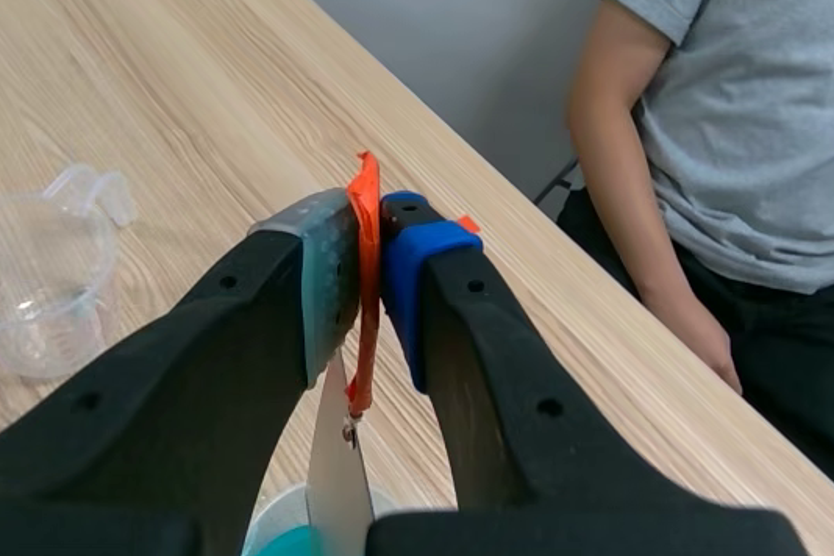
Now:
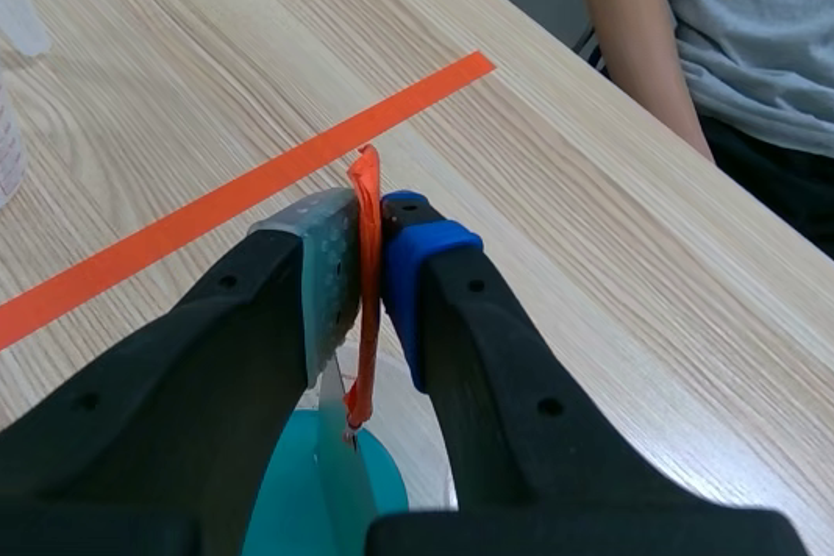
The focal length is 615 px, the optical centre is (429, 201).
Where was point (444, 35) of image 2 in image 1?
[439, 199]
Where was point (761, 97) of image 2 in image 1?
[712, 235]
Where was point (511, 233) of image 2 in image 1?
hidden
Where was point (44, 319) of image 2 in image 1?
hidden
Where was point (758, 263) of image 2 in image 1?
[680, 401]
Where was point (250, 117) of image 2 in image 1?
hidden
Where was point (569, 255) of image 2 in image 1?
hidden
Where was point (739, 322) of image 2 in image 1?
[660, 453]
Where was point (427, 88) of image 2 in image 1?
hidden
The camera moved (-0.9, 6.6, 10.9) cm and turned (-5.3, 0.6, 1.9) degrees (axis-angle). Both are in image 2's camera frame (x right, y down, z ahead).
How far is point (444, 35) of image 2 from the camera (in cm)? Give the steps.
Same point in image 1: (439, 199)
Lens distortion: small
Corrected for the turn = (439, 199) rotated by (5.3, -0.6, -1.9) degrees = (432, 142)
Disparity in y = 142 - 35 = 107 px
Pixels from centre = 142 - 201 = -59 px
Depth = (focal length * move down - pixels from centre * move ahead) / disparity = (615 * 6.6 - (-59) * 10.9) / 107 = (4059 - (-643.1)) / 107 = 4702.1 / 107 = 43.9 cm
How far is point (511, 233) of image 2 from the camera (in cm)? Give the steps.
Same point in image 1: hidden, so can't triangulate
Estimated depth: about 34.6 cm
